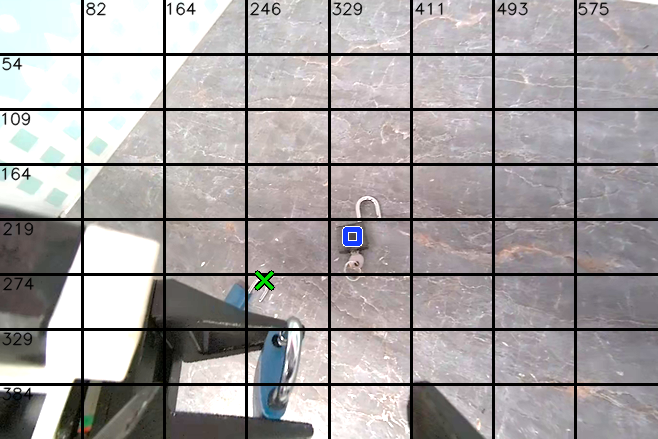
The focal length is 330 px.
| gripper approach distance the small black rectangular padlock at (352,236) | 10.1 in |
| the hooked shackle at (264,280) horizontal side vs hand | left |
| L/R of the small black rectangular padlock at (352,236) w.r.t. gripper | right |
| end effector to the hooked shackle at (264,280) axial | 10.1 in |
